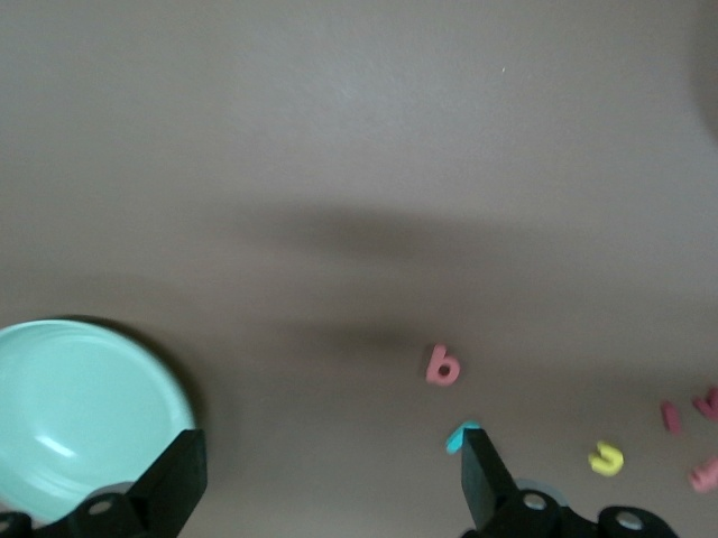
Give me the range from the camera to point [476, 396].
14.9 inches
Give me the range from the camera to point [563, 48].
12.1 inches
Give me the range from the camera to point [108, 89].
12.5 inches
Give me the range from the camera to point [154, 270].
13.9 inches
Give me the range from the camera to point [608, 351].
14.4 inches
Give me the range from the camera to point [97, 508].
4.0 inches
